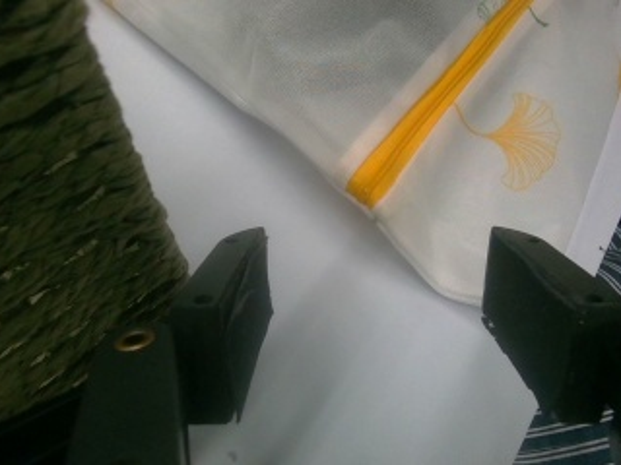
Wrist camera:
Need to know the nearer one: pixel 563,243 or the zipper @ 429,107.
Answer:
Pixel 563,243.
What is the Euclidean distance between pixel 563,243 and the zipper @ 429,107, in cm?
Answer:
9.3 cm.
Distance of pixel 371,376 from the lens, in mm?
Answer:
141 mm.
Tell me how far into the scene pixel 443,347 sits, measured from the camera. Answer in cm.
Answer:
14.8 cm.
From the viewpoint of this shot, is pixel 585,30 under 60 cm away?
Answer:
Yes.
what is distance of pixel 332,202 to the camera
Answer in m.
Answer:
0.181 m.
